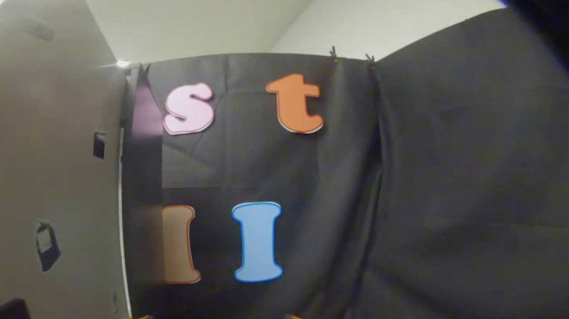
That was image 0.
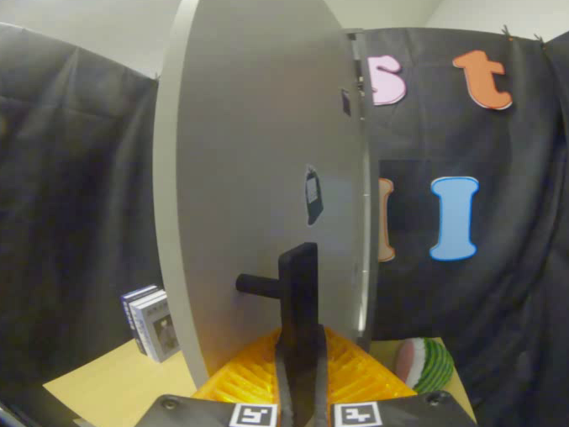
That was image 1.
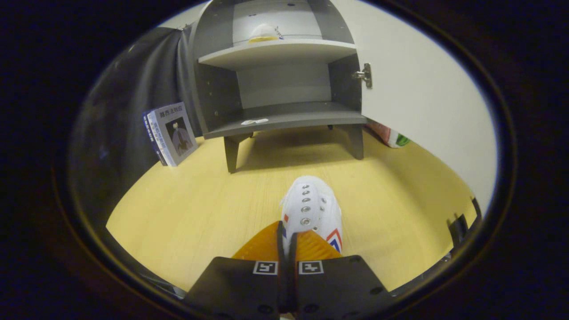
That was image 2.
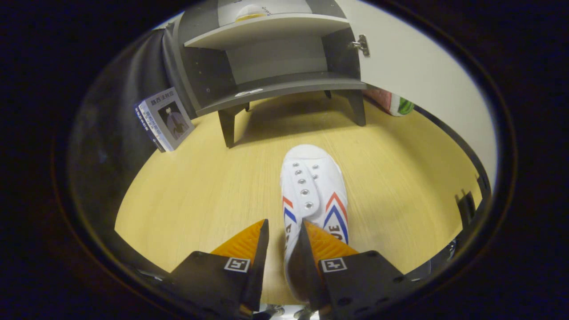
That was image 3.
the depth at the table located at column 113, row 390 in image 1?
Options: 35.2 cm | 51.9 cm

51.9 cm

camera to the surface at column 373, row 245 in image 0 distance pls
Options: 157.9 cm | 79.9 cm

79.9 cm

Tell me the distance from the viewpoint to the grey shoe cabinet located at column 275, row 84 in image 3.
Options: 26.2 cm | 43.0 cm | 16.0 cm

26.2 cm

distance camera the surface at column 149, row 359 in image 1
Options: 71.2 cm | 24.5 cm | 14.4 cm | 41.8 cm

71.2 cm

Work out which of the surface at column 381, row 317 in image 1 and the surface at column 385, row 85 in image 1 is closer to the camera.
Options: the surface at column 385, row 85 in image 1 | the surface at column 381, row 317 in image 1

the surface at column 385, row 85 in image 1

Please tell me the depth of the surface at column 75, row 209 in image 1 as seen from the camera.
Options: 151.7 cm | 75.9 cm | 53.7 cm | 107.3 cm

75.9 cm

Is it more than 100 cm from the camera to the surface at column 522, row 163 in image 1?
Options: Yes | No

No

